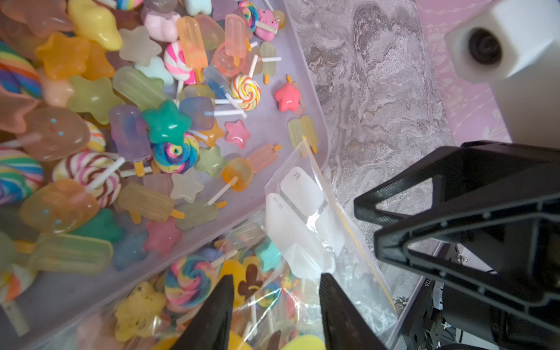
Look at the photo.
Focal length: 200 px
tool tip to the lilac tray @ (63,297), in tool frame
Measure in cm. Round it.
left 11, down 1, back 0
